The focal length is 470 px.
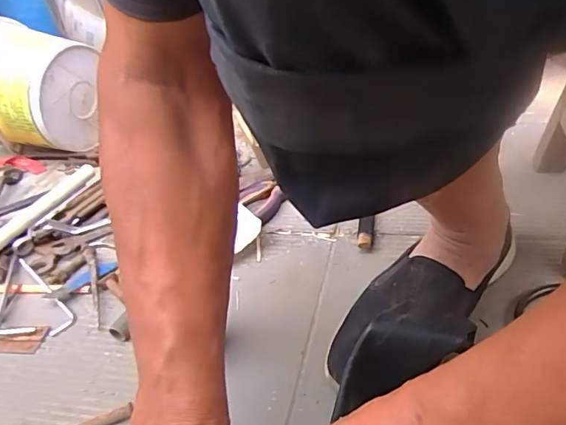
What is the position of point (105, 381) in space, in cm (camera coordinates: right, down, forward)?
(-16.4, 16.0, 45.8)

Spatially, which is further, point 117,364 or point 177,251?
point 117,364

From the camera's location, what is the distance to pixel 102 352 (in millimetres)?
487

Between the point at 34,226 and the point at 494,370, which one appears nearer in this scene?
the point at 494,370

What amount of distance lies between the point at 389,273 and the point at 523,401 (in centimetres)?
26.2

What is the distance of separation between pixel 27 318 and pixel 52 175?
1.061ft

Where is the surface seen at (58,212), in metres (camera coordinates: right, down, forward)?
(-0.294, 0.001, 0.659)

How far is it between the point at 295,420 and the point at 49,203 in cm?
46.9

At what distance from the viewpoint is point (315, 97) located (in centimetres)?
17.8

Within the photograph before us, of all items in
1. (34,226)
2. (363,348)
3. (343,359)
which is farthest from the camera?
(34,226)

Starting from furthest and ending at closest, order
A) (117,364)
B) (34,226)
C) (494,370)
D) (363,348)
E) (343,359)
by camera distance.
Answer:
(34,226), (117,364), (343,359), (363,348), (494,370)

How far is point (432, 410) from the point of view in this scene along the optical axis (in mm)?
223

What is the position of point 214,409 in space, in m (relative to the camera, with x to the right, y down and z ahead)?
(-0.038, 0.113, 0.270)

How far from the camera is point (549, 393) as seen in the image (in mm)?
171

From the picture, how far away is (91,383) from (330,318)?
0.234 meters

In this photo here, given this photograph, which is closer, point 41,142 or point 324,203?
point 324,203

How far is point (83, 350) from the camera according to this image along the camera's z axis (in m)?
0.494

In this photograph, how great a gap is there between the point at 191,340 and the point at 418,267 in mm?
229

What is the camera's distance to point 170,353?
269 millimetres

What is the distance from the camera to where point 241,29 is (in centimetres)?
15.8

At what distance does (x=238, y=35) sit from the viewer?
162mm

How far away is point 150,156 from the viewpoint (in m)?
0.285

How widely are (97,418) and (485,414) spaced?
34.9 centimetres
